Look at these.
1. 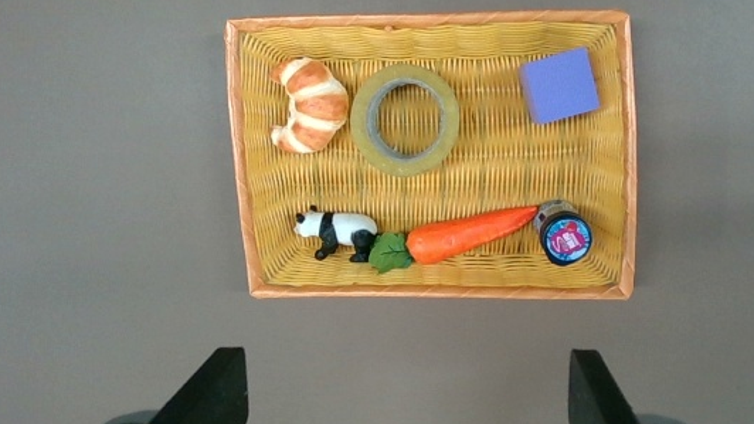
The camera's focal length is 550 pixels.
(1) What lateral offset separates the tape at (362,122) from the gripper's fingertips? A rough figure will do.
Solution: 7 centimetres left.
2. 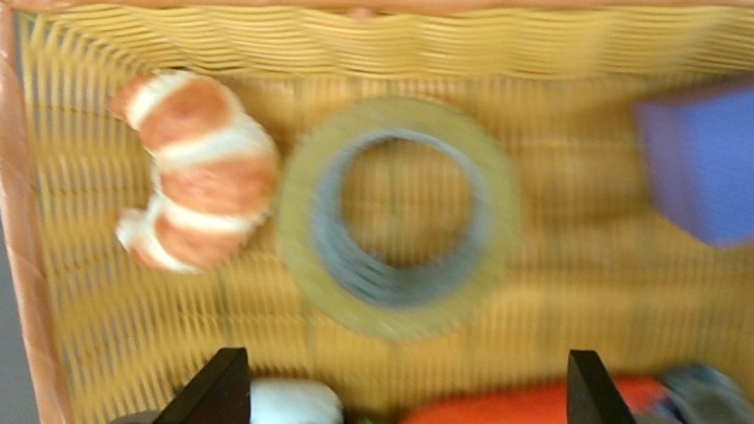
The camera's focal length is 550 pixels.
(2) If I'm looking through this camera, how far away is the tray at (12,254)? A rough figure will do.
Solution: About 24 centimetres.
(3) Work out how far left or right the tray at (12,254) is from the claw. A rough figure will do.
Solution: 18 centimetres left.
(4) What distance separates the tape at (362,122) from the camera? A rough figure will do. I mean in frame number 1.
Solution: About 55 centimetres.
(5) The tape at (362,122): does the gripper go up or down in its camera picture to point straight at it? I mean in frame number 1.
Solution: Up.
